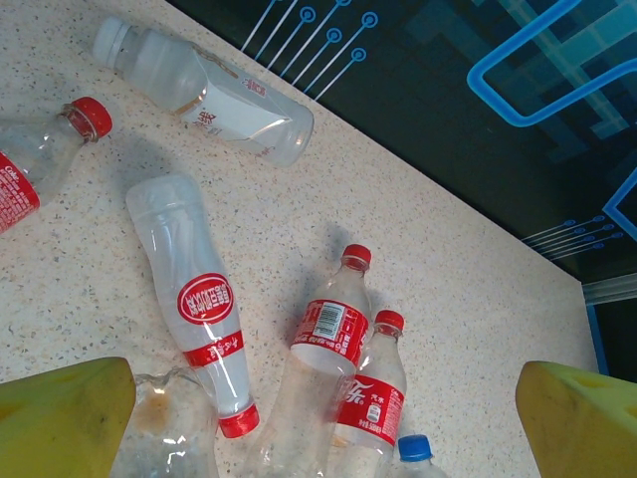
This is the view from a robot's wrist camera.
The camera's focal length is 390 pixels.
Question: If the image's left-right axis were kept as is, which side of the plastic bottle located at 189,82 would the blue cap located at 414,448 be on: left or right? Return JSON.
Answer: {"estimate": "right"}

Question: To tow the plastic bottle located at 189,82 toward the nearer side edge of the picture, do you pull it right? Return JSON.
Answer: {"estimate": "no"}

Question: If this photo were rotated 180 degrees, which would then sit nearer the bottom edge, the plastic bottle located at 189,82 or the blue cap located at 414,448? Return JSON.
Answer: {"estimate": "the plastic bottle"}

